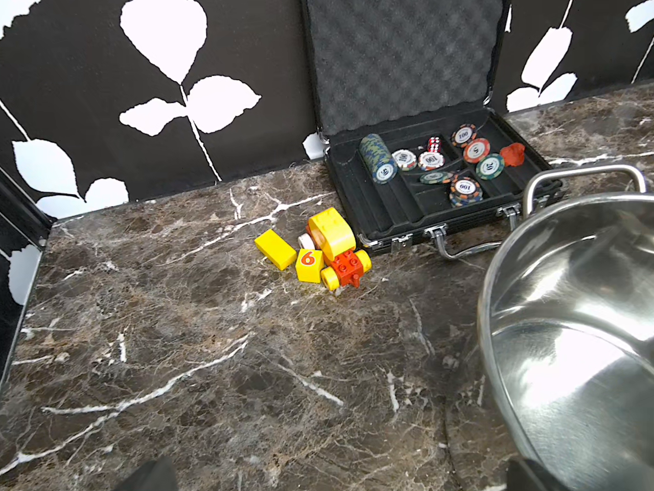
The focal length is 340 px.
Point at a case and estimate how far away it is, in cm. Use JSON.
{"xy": [403, 44], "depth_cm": 49.0}
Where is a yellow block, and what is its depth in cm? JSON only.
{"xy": [271, 244], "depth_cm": 46.7}
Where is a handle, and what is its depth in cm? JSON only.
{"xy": [553, 174], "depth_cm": 27.7}
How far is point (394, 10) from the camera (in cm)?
45.9
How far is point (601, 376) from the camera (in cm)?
34.6
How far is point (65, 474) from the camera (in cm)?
33.6
